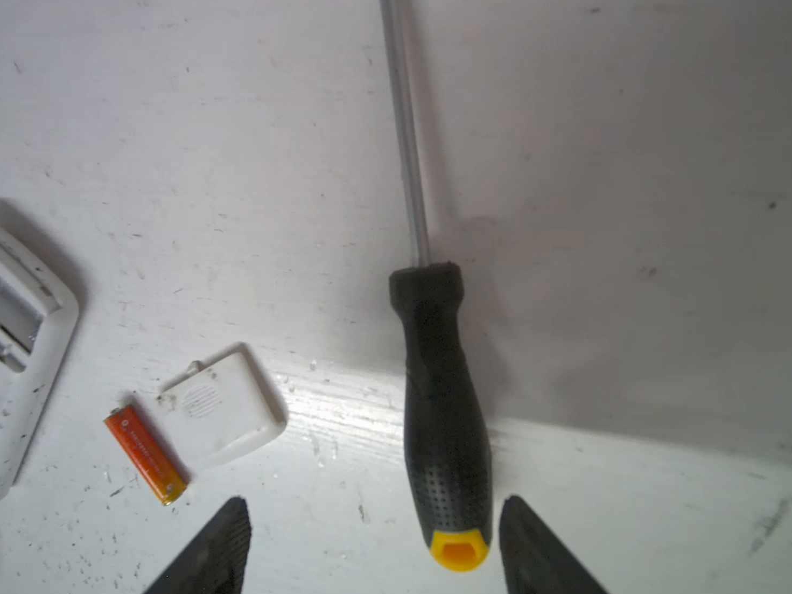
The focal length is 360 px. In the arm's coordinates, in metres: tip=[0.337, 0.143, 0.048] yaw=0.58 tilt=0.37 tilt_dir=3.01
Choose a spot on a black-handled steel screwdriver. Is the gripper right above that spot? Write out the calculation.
Black-handled steel screwdriver: at (445, 416)
Where the gripper would land: (400, 435)
Error right in the picture: about 0.016 m
Error up in the picture: about 0.019 m
Picture right, in the arm's axes = (cos(yaw), sin(yaw)) = (cos(0.58), sin(0.58)) = (0.836, 0.548)
Picture up, in the arm's axes = (-sin(yaw), cos(yaw)) = (-0.548, 0.836)
Move = error right * picture right + error up * picture up = 0.016 * (0.836, 0.548) + 0.019 * (-0.548, 0.836) = (0.003, 0.025) m
Goal = tip + move = (0.337, 0.143) + (0.003, 0.025) = (0.340, 0.168) m
Distance to move = sqrt(0.003^2 + 0.025^2) = 0.025 m
Lined up (within 0.02 m)? 0.025 >= 0.02, so no
